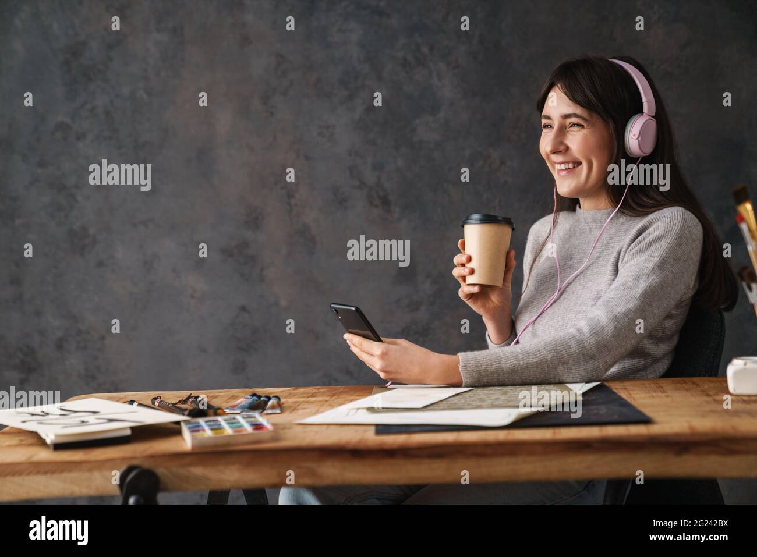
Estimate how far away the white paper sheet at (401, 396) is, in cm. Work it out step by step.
Edges: (347, 406), (471, 388)
Real span ≈ 22.7 cm
Apparent span = √((471 − 347)² + (406 − 388)²) = 125 px
Focal length ≈ 620 px
Depth = focal length × real span ÷ apparent span = 620 × 22.7 ÷ 125 = 112.6 cm
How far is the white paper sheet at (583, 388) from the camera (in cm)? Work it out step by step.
Edges: (565, 385), (600, 383)
Real span ≈ 6.4 cm
Apparent span = √((600 − 565)² + (385 − 383)²) = 35 px
Depth = focal length × real span ÷ apparent span = 620 × 6.4 ÷ 35 = 113.4 cm
